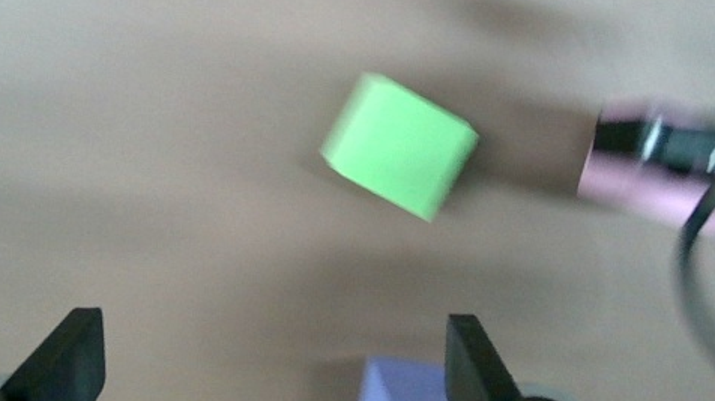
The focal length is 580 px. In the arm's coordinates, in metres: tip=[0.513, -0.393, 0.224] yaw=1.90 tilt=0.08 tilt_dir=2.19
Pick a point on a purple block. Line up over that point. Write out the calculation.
Purple block: pixel (646, 189)
Where the gripper would land: (272, 193)
Gap right in the picture ≈ 0.209 m
Gap up in the picture ≈ 0.011 m
Picture right, in the arm's axes = (cos(yaw), sin(yaw)) = (cos(1.90), sin(1.90)) = (-0.323, 0.946)
Picture up, in the arm's axes = (-sin(yaw), cos(yaw)) = (-0.946, -0.323)
Move = gap right * picture right + gap up * picture up = 0.209 * (-0.323, 0.946) + 0.011 * (-0.946, -0.323) = (-0.078, 0.194) m
New position = tip + move = (0.513, -0.393) + (-0.078, 0.194) = (0.435, -0.199) m
Length of the move = sqrt((-0.078)^2 + 0.194^2) = 0.209 m
Already lined up (within 0.02 m)? 0.209 >= 0.02, so no
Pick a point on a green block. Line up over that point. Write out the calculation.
Green block: pixel (395, 144)
Where the gripper would land: (272, 193)
Gap right in the picture ≈ 0.069 m
Gap up in the picture ≈ 0.039 m
Picture right, in the arm's axes = (cos(yaw), sin(yaw)) = (cos(1.90), sin(1.90)) = (-0.323, 0.946)
Picture up, in the arm's axes = (-sin(yaw), cos(yaw)) = (-0.946, -0.323)
Move = gap right * picture right + gap up * picture up = 0.069 * (-0.323, 0.946) + 0.039 * (-0.946, -0.323) = (-0.059, 0.053) m
New position = tip + move = (0.513, -0.393) + (-0.059, 0.053) = (0.454, -0.340) m
Length of the move = sqrt((-0.059)^2 + 0.053^2) = 0.079 m
Already lined up (within 0.02 m)? 0.079 >= 0.02, so no
